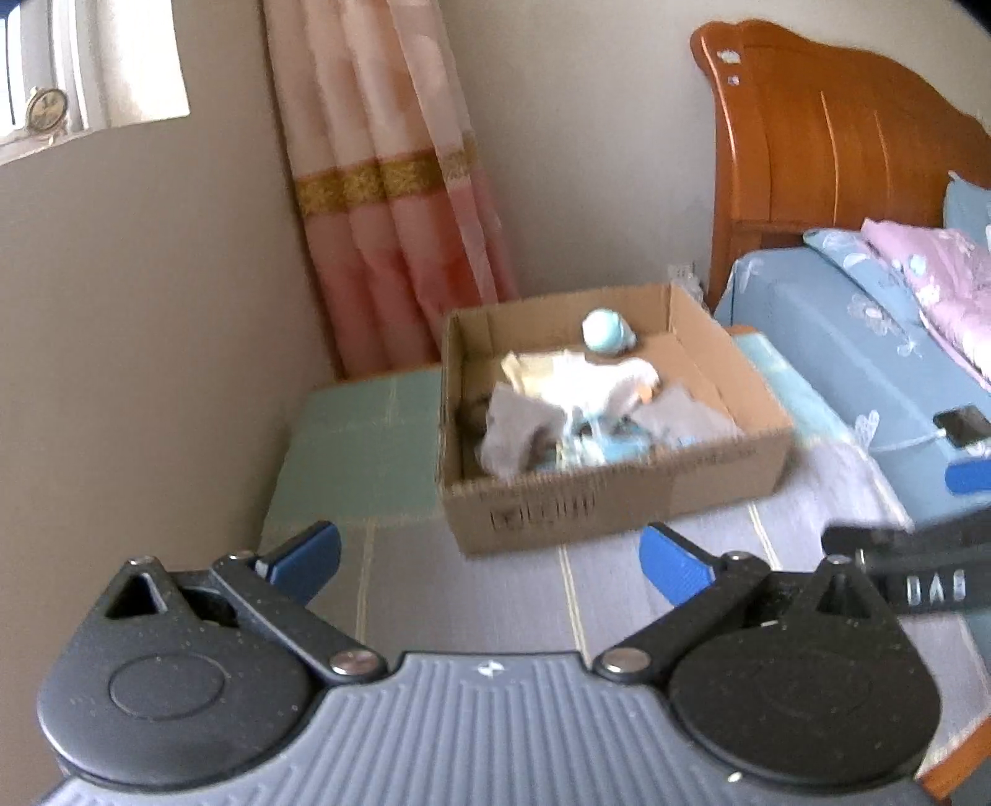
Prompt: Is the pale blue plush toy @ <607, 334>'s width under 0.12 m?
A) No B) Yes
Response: B

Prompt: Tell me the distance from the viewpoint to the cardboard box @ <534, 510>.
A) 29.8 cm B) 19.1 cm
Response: A

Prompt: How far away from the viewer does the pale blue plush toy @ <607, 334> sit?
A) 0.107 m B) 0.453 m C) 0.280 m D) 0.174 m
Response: B

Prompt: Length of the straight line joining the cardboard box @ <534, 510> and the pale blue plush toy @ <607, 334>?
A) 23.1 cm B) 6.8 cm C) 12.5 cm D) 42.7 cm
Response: A

